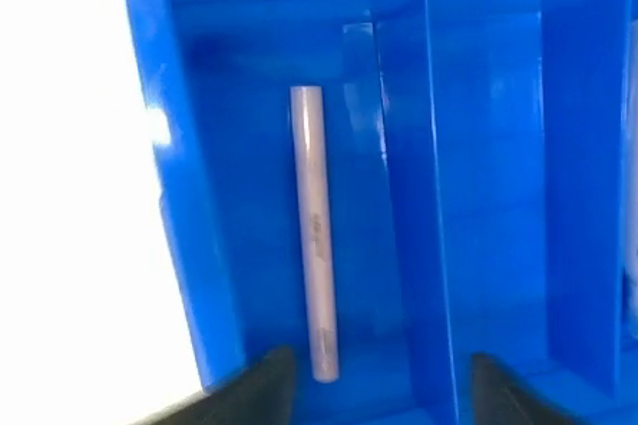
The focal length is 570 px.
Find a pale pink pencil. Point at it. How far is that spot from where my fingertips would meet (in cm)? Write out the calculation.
Where the fingertips would meet: pixel (378, 361), depth ≈ 14.9 cm
Pale pink pencil: pixel (314, 229), depth ≈ 23.8 cm
Forward = object depth − fingertip depth = 23.8 − 14.9 = 8.9 cm
Right of the fingertips ≈ -3.1 cm
Down from the fingertips ≈ -4.6 cm
Distance = √(forward² + right² + down²) = √(8.9² + (-3.1)² + (-4.6)²) = 10.5 cm
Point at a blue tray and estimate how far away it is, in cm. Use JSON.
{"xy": [179, 207], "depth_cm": 15.6}
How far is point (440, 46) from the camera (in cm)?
24.5
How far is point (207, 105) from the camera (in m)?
0.22
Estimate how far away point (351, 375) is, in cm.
27.9
